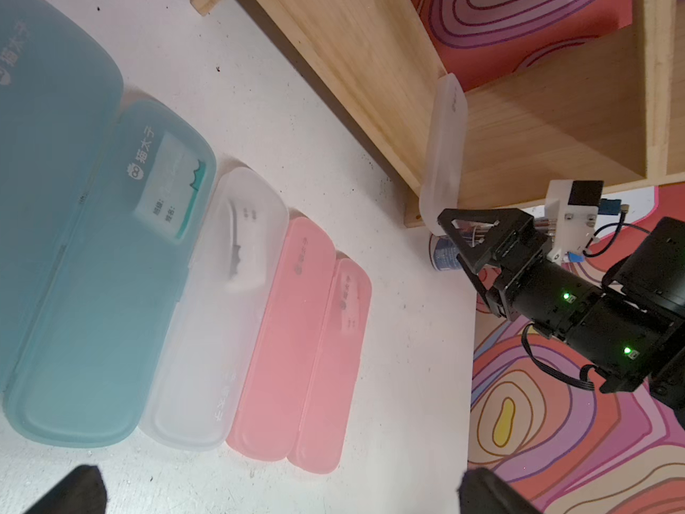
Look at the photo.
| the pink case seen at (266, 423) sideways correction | 0.9 inches to the left. |
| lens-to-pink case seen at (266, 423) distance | 12.4 inches. |
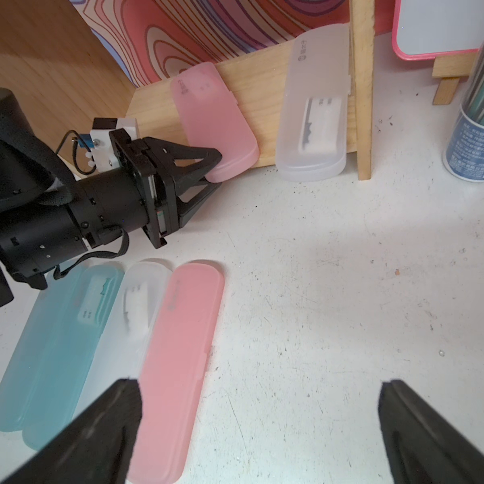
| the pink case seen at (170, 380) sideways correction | 4.2 inches to the left. |
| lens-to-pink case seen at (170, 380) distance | 12.0 inches. |
